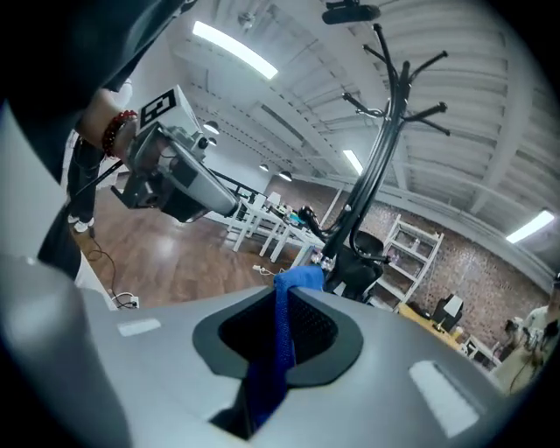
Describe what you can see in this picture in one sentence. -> A wide fisheye view of a large room with a wooden floor, brick walls and a white ceiling shows a dark coat rack, white tables and shelves, people at the sides, and a blue cloth at the gripper in front.
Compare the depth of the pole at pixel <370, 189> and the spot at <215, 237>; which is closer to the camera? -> The pole at pixel <370, 189>.
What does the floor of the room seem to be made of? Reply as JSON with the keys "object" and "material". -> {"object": "floor", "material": "wood"}
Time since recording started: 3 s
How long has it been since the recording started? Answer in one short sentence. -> It has been 3 seconds since the recording started.
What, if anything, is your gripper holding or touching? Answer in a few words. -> A piece of blue cloth.
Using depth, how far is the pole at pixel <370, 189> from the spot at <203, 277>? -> 1.50 m.
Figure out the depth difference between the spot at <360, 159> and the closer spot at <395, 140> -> 2.59 m.
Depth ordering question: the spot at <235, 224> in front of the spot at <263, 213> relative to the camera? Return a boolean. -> False
